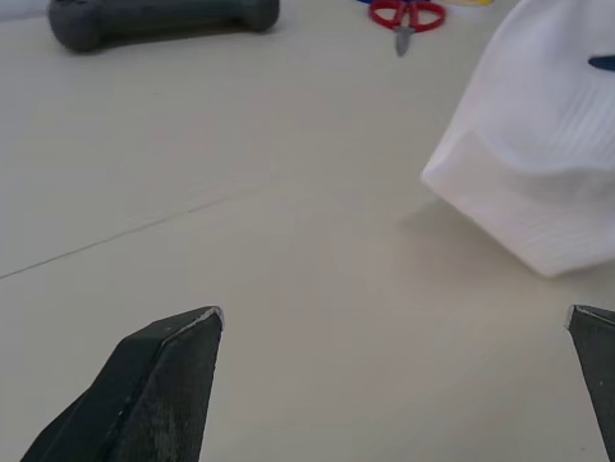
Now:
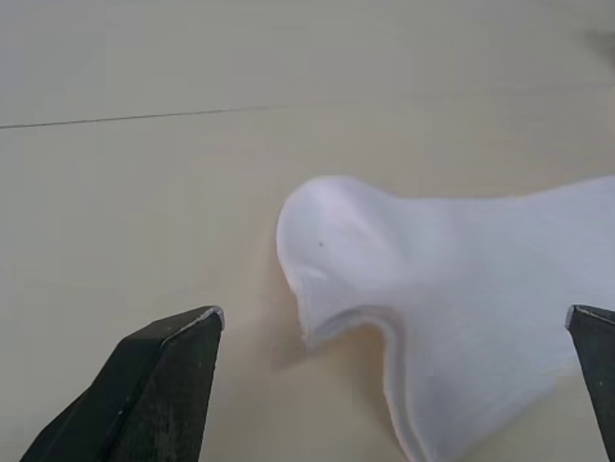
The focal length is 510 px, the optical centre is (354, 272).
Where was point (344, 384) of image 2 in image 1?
[354, 322]
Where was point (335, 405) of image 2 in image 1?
[350, 333]
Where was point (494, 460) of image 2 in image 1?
[455, 343]
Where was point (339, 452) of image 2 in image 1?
[356, 355]
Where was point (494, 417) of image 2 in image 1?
[454, 321]
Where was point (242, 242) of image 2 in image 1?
[277, 260]
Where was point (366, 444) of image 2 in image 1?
[373, 349]
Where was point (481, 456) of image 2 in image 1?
[447, 342]
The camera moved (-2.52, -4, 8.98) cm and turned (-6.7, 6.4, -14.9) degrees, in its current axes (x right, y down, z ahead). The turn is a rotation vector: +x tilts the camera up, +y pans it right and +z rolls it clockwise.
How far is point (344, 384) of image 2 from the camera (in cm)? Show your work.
Match in image 1: (354, 322)
Lens distortion: small
Without the rotation = (354, 322) rotated by (6.7, -6.4, 14.9) degrees = (292, 254)
Disparity in y = 254 - 384 = -130 px
Pixels from centre = 254 - 272 = -18 px
Depth = (focal length * move down - pixels from centre * move ahead) / disparity = (510 * (-4) - (-18) * 8.98) / (-130) = (-2040 - (-161.64)) / (-130) = -1878.36 / (-130) = 14.4 cm
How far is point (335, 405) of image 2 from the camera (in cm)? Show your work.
Match in image 1: (350, 333)
Lens distortion: small
Without the rotation = (350, 333) rotated by (6.7, -6.4, 14.9) degrees = (286, 263)
Disparity in y = 263 - 405 = -142 px
Pixels from centre = 263 - 272 = -9 px
Depth = (focal length * move down - pixels from centre * move ahead) / disparity = (510 * (-4) - (-9) * 8.98) / (-142) = (-2040 - (-80.82)) / (-142) = -1959.18 / (-142) = 13.8 cm
